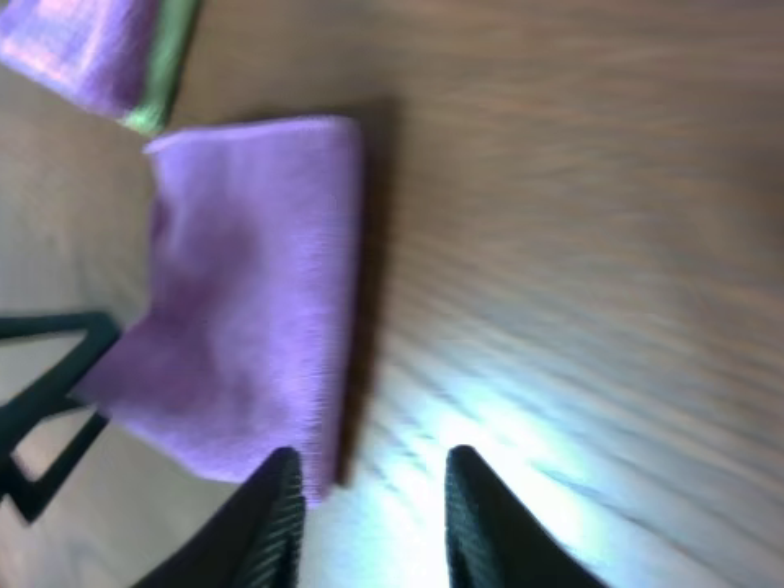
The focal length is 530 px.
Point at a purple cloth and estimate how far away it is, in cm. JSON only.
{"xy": [219, 376], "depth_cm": 24.2}
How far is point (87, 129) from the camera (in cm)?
39.4
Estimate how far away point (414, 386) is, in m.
0.208
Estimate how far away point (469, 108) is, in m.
0.192
